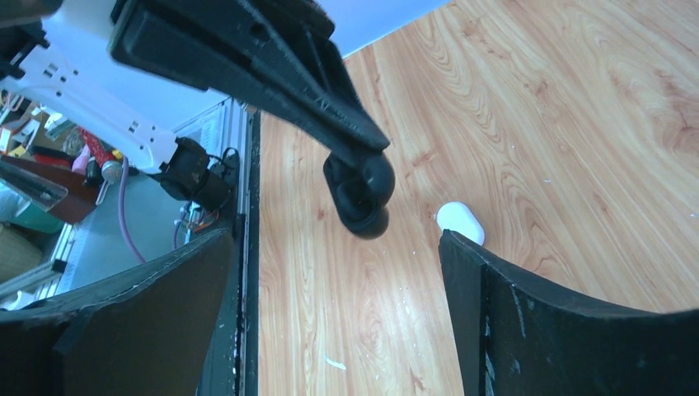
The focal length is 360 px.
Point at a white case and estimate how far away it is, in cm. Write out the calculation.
Position in the image: (460, 221)
Endpoints: (438, 211), (483, 228)
Size in the image = sqrt((483 - 438)^2 + (228 - 211)^2) = 48 px
Actual size ≈ 5.5 cm
Depth = focal length * actual size / size in the image = 360 * 5.5 / 48 = 41.2 cm
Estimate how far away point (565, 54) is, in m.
0.481
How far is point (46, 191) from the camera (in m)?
0.842
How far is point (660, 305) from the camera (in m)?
0.308
